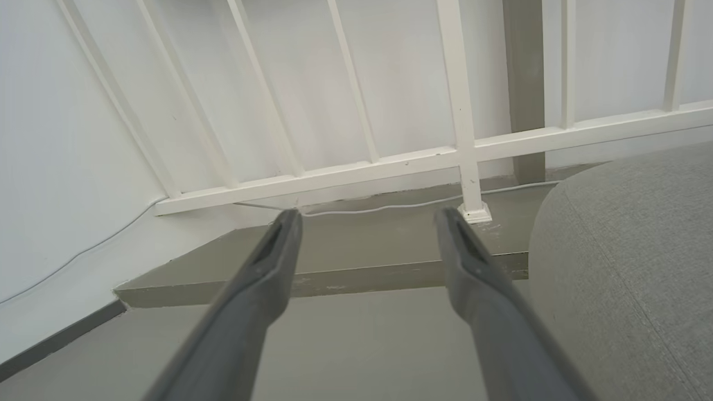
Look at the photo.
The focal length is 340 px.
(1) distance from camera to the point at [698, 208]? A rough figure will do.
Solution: 28 centimeters
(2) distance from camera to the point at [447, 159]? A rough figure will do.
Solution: 73 centimeters
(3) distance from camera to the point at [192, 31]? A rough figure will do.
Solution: 88 centimeters
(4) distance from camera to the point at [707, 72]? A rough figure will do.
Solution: 66 centimeters
